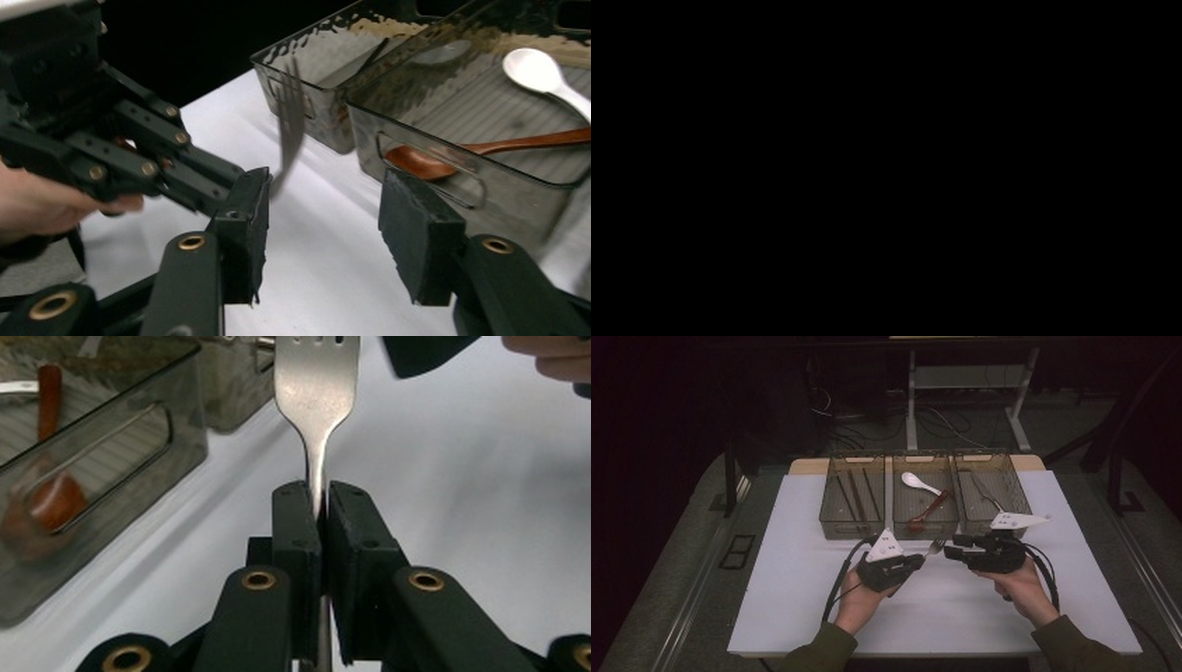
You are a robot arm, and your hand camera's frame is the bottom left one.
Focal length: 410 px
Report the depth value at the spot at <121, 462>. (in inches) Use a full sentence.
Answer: The depth of the spot at <121, 462> is 8.3 inches.
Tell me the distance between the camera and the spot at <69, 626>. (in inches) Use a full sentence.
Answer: The z-distance from the camera to the spot at <69, 626> is 7.2 inches.
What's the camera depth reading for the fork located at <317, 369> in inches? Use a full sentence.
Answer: The fork located at <317, 369> is at a depth of 4.9 inches.
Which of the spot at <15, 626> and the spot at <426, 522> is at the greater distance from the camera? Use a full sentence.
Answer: Ranking the spot at <15, 626> and the spot at <426, 522> by depth, the farther comes out as the spot at <426, 522>.
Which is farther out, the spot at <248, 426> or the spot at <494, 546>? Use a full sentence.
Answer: Comparing the spot at <248, 426> with the spot at <494, 546>, the object at greater depth is the spot at <248, 426>.
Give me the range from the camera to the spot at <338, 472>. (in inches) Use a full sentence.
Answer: Seen from the camera, the spot at <338, 472> lies at a depth of 10.4 inches.
